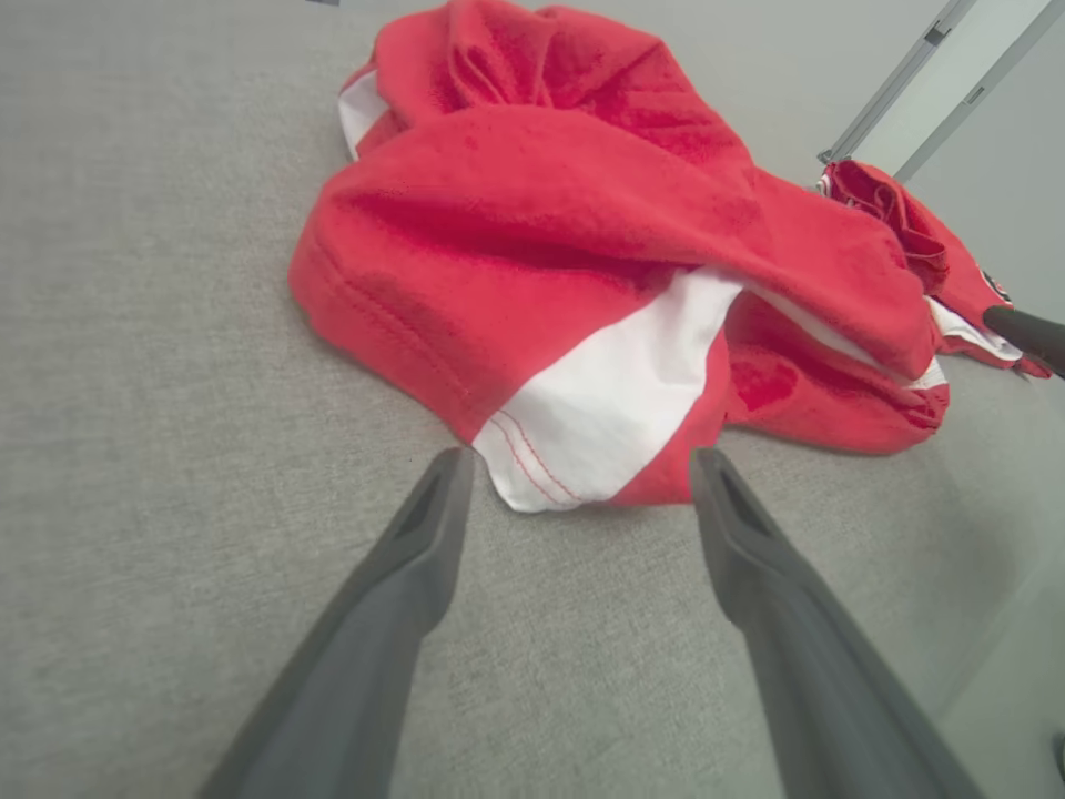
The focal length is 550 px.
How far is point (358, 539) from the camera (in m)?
0.134
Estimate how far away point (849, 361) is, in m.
0.221
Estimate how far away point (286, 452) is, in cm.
13.6
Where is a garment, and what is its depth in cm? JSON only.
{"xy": [596, 286], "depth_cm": 17.0}
